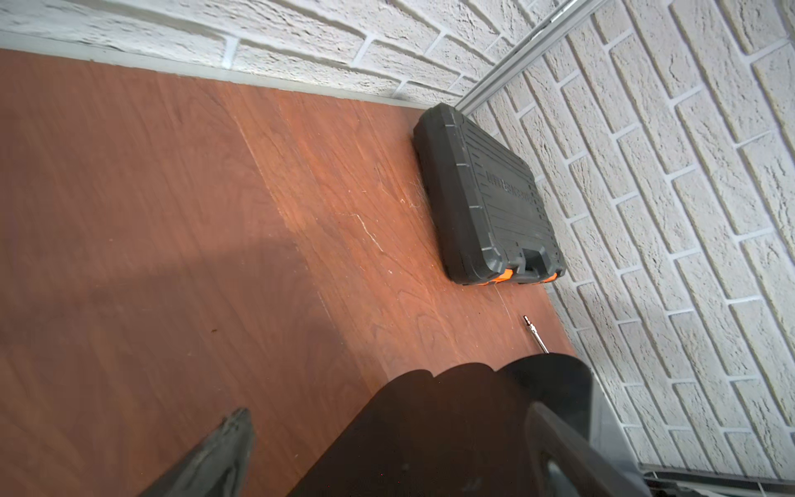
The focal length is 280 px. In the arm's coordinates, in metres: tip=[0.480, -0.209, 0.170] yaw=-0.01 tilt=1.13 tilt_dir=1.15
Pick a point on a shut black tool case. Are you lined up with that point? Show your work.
Shut black tool case: at (487, 197)
Spot straight below the gripper: (252, 419)
Gap right in the image ≈ 0.253 m
Gap up in the image ≈ 0.275 m
Image right, in the arm's axes = (cos(yaw), sin(yaw)) = (cos(-0.01), sin(-0.01)) = (1.000, -0.010)
Image up, in the arm's axes = (-sin(yaw), cos(yaw)) = (0.010, 1.000)
Move = gap right × image right + gap up × image up = 0.253 × (1.000, -0.010) + 0.275 × (0.010, 1.000) = (0.256, 0.272) m
Goal = tip + move = (0.480, -0.209) + (0.256, 0.272) = (0.736, 0.063) m
Distance to move = √(0.256² + 0.272²) = 0.374 m
Lined up (within 0.02 m)? 0.374 ≥ 0.02, so no
